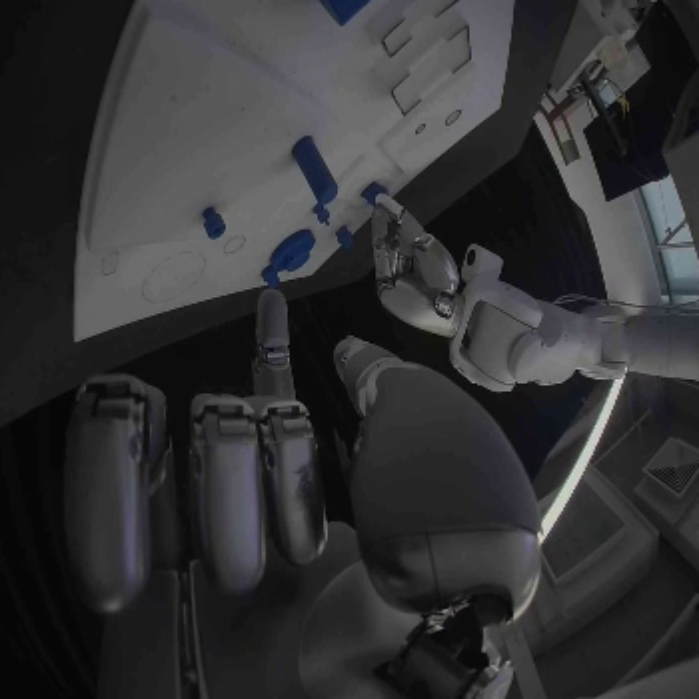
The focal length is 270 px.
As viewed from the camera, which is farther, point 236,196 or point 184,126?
point 236,196

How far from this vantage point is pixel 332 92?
152 mm

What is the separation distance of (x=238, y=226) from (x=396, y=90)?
0.493 feet

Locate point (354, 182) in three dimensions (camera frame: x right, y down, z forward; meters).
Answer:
(0.007, -0.150, 0.281)

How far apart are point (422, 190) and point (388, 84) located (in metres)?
0.35

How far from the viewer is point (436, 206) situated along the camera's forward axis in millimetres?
653

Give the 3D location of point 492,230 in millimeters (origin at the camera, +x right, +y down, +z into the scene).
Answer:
(738, -495, 1235)

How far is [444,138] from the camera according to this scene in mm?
299

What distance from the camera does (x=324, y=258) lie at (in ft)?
1.54

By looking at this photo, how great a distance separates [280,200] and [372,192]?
14.6 centimetres

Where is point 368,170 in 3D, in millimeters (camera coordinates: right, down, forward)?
(23, -160, 277)

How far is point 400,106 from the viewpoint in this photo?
0.17 meters

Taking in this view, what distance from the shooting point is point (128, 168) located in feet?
0.29

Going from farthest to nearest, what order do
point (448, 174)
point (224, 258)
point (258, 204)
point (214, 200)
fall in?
point (448, 174)
point (224, 258)
point (258, 204)
point (214, 200)

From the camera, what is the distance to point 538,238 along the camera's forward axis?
4.348ft

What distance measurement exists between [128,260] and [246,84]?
0.431 ft

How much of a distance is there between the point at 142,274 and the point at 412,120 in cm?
26.5

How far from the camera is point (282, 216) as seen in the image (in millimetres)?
254

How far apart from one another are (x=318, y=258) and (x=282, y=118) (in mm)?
317

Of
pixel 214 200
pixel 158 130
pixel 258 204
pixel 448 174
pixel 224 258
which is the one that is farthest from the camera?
pixel 448 174

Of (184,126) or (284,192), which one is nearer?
(184,126)

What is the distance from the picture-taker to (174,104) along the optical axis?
8.3 centimetres

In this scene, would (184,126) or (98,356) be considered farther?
(98,356)
